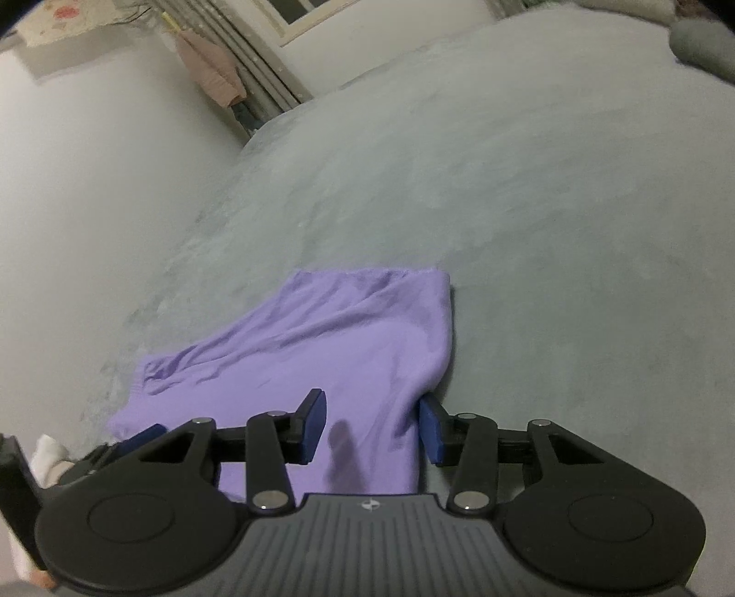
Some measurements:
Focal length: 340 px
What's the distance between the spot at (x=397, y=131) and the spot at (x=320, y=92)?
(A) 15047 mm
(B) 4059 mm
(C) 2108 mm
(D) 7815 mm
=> (C)
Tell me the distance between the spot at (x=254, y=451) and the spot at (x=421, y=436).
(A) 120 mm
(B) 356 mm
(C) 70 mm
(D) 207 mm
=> (C)
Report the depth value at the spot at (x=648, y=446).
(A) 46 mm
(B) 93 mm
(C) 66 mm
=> (B)
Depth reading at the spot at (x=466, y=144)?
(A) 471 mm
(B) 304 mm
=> (B)
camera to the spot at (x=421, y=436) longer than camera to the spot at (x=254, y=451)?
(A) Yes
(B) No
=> (A)
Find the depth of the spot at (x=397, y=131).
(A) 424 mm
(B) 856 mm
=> (A)
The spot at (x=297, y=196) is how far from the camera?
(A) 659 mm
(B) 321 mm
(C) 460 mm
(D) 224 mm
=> (C)
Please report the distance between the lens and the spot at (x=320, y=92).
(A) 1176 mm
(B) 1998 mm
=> (B)
